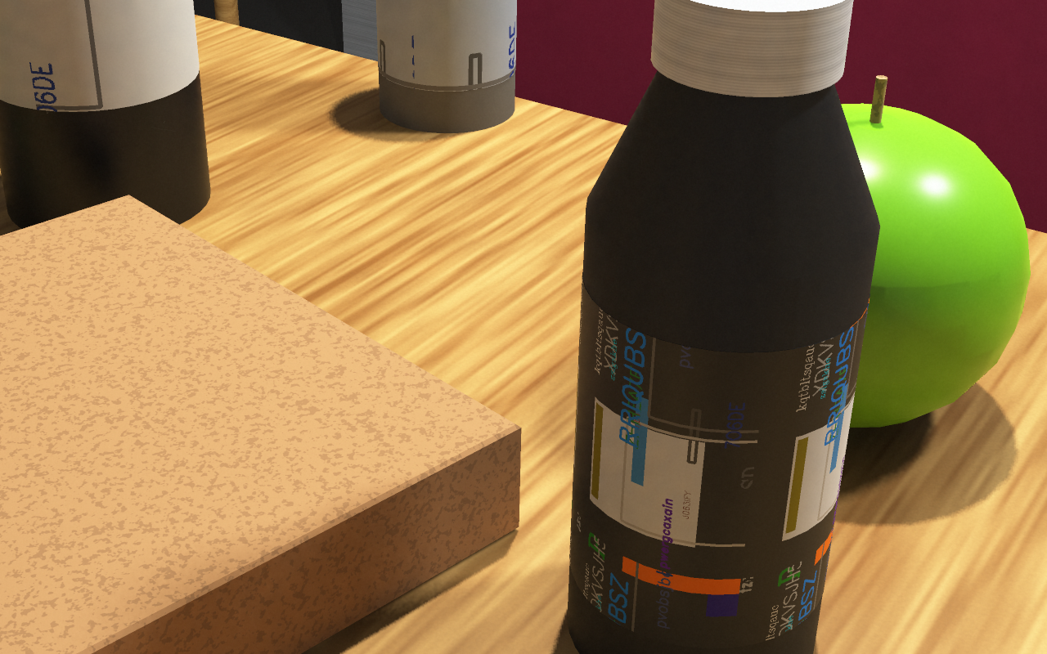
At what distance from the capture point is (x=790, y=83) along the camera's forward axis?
0.217 metres

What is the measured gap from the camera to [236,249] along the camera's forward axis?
0.421 m

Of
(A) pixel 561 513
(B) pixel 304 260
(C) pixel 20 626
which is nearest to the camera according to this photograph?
(C) pixel 20 626

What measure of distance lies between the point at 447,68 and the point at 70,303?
0.187m

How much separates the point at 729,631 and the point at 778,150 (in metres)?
0.088

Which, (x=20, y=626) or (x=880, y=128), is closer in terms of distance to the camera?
(x=20, y=626)

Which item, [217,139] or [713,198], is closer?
[713,198]

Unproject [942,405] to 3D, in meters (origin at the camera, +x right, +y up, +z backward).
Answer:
(0.094, -0.017, -0.330)

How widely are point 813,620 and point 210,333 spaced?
14.5 centimetres

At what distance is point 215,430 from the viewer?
0.965 feet

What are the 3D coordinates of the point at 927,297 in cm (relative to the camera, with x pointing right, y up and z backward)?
(8.4, 0.6, -30.6)

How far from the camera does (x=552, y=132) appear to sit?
50.1 centimetres

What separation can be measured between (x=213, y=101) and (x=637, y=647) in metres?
0.317

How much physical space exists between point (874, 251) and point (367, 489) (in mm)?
105

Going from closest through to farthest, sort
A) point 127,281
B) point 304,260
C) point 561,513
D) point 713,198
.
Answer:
point 713,198
point 561,513
point 127,281
point 304,260

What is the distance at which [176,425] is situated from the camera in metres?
0.295

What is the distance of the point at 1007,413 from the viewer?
0.355 m

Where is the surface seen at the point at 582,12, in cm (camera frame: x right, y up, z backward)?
(3.7, 19.4, -91.1)

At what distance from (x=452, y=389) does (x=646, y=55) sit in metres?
0.622

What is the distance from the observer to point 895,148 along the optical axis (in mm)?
315

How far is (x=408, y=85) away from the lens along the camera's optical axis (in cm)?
49.3

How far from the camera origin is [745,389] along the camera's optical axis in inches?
9.15

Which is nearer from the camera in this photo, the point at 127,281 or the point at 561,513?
the point at 561,513
